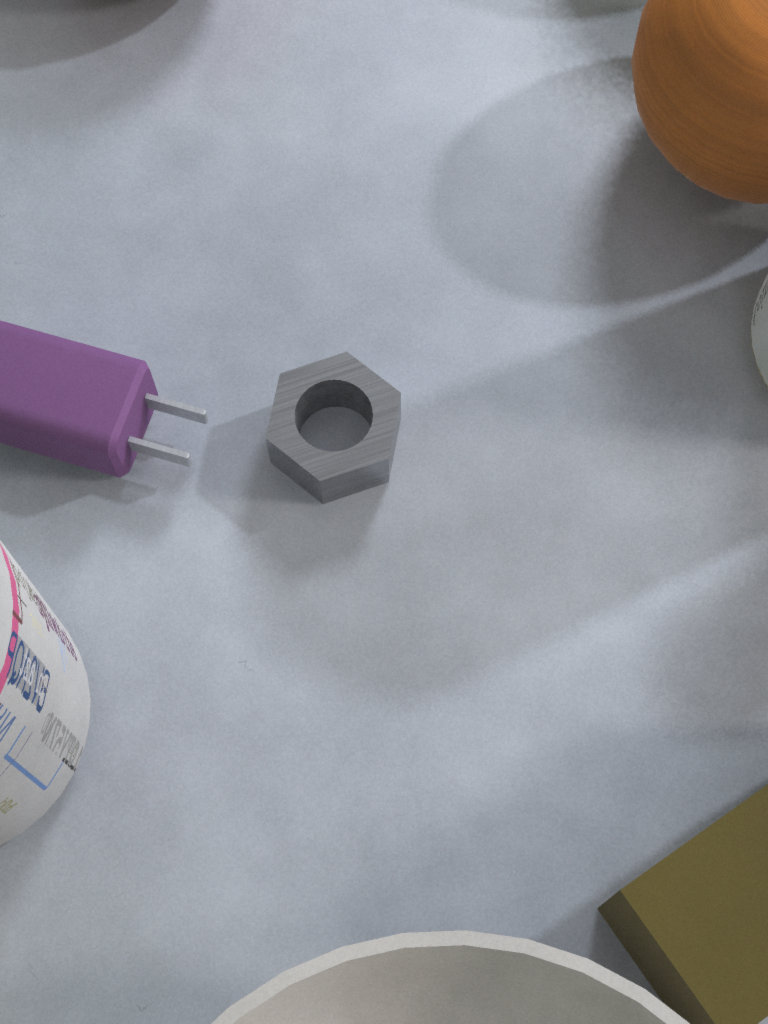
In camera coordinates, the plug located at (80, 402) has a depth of 38.5 cm.
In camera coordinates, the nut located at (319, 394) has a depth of 40.0 cm.
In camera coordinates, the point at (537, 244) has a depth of 42.6 cm.
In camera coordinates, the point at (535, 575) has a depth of 39.2 cm.
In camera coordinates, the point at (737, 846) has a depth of 32.9 cm.
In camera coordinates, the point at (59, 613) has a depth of 39.0 cm.
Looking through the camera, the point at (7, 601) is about 29.5 cm away.
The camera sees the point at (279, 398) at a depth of 39.2 cm.
